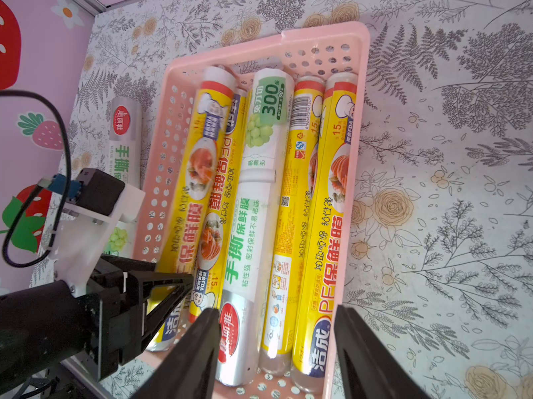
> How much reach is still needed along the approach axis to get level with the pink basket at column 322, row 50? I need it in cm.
20.4
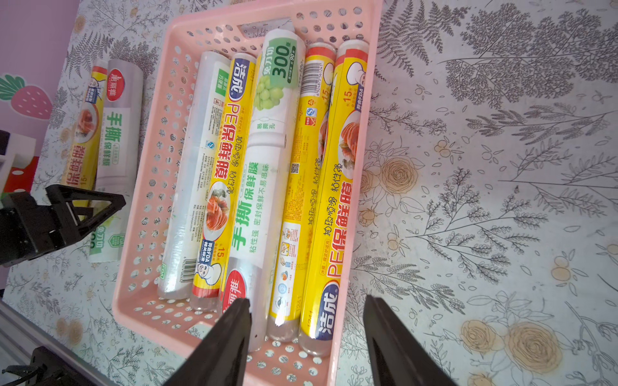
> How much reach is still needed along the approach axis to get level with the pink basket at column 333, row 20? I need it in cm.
21.1
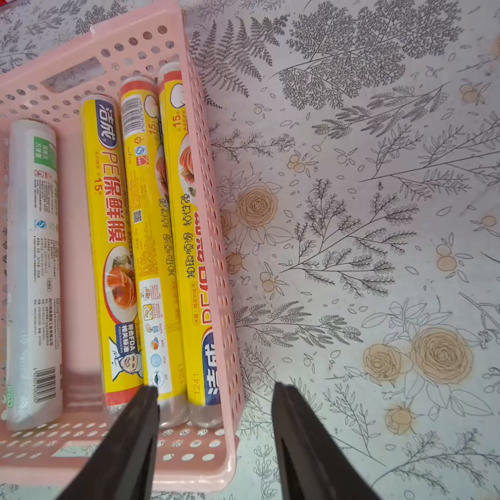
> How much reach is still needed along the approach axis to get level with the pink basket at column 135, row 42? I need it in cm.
24.6
